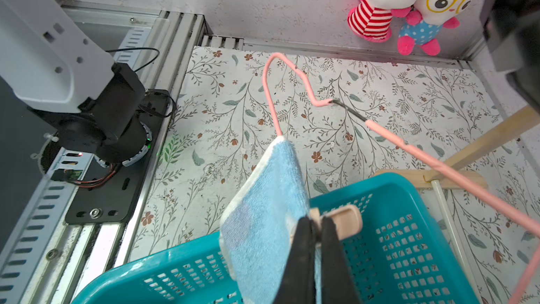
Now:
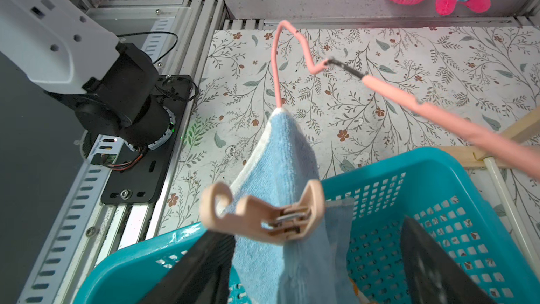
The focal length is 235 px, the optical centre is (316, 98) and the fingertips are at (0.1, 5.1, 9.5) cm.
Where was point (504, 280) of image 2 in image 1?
[443, 281]
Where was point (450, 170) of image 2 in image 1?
[407, 192]
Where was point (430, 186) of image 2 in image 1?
[390, 205]
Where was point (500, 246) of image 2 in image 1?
[442, 254]
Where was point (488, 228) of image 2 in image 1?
[434, 240]
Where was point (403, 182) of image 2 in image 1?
[369, 202]
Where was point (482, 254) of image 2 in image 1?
[428, 261]
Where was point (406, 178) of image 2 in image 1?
[372, 198]
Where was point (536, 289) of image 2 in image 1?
[467, 288]
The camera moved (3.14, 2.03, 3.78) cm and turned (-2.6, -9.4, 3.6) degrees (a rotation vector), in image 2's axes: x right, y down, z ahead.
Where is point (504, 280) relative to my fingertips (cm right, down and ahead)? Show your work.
In image 1: (443, 281)
Lens distortion: small
With the camera's turn undone = (443, 281) rotated by (2.6, 9.4, -3.6) degrees = (505, 274)
Shift in y = 274 − 280 = -6 px, too small to triangulate
Depth ≈ 20.4 cm
Right of the camera ≈ 16.4 cm
Down from the camera ≈ 14.7 cm
Offset = (right, down, depth) − fingertips = (16.4, 14.7, 20.4) − (0.1, 5.1, 9.5) = (16.3, 9.6, 10.9) cm
Between the fingers? no
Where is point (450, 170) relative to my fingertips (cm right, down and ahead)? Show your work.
In image 1: (407, 192)
Lens distortion: small, but non-square pixels can throw off triangulation
Depth ≈ 23.9 cm
Right of the camera ≈ 13.7 cm
Down from the camera ≈ 6.8 cm
Offset = (right, down, depth) − fingertips = (13.7, 6.8, 23.9) − (0.1, 5.1, 9.5) = (13.6, 1.7, 14.4) cm
Between the fingers? no
